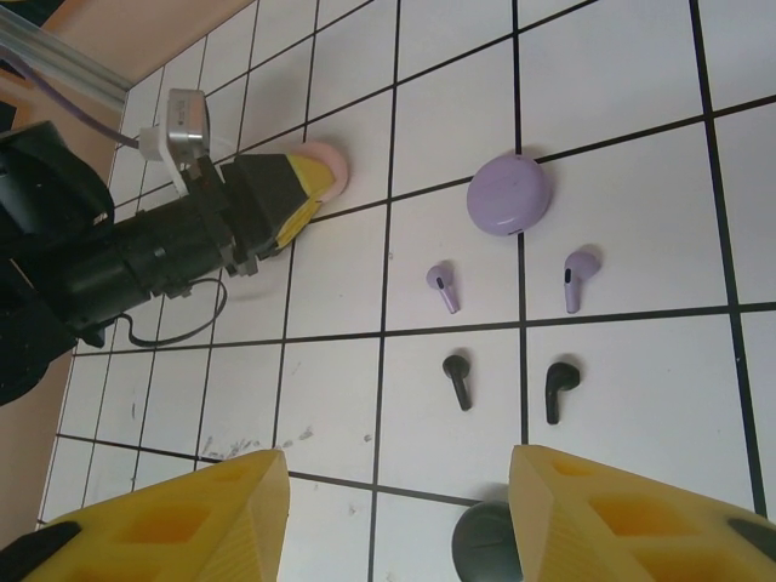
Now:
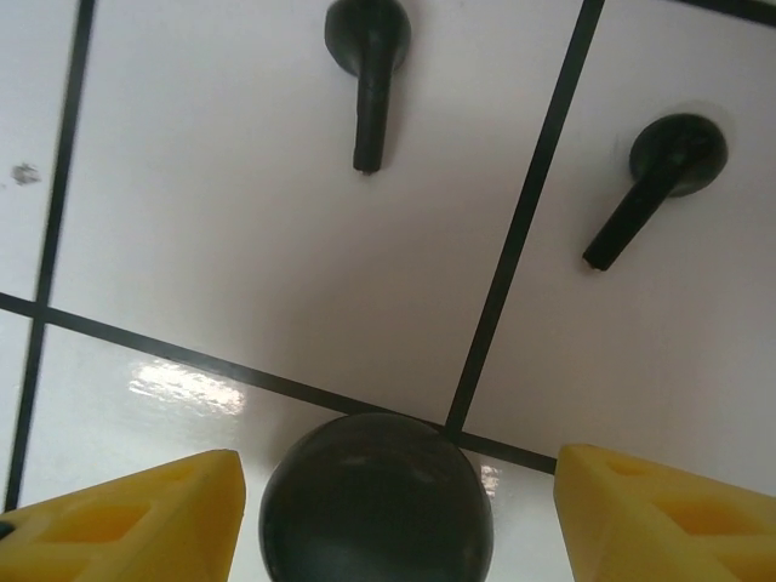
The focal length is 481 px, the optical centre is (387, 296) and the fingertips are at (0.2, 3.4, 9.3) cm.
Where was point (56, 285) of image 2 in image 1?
[379, 475]
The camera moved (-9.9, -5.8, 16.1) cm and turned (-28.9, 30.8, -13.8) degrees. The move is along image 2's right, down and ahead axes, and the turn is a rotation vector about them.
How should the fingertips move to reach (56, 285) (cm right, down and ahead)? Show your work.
Match in image 1: (379, 475)
Lens distortion: small
Without the rotation = (379, 475) rotated by (28.9, -30.8, 13.8) degrees = (75, 186)
Parallax in y = 186 - 285 = -99 px
Pixels from centre = 186 - 296 = -110 px
Depth = (focal length × move down - pixels from centre × move ahead) / parallax = (481 × (-5.8) - (-110) × 16.1) / (-99) = (-2789.8 - (-1771)) / (-99) = -1018.8 / (-99) = 10.3 cm
Right of the camera = (x - centre x) × depth / focal length = (56 - 387) × 10.3 / 481 = -7.1 cm
Down from the camera = (y - centre y) × depth / focal length = (285 - 296) × 10.3 / 481 = -0.2 cm
From the fingertips = (right, down, depth) - fingertips = (-7.1, -0.2, 10.3) - (0.2, 3.4, 9.3) = (-7.3, -3.6, 1.0) cm
Between the fingers? no
